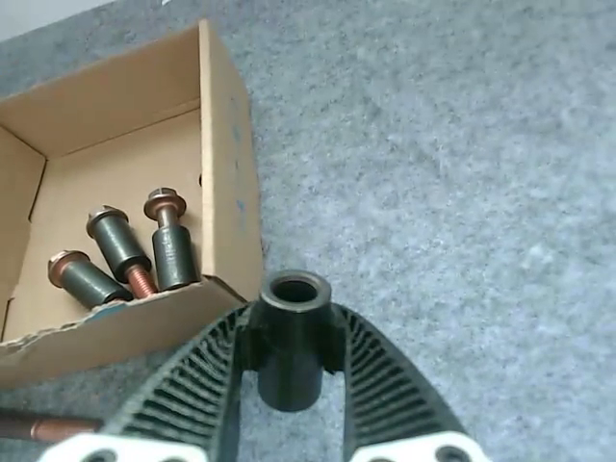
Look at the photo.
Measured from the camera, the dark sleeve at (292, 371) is 11.5 cm away.
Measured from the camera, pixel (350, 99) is 23.9 cm away.
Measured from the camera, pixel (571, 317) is 15.3 cm away.
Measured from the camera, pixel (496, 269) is 17.0 cm away.
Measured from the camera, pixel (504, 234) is 17.5 cm away.
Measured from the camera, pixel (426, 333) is 16.5 cm away.
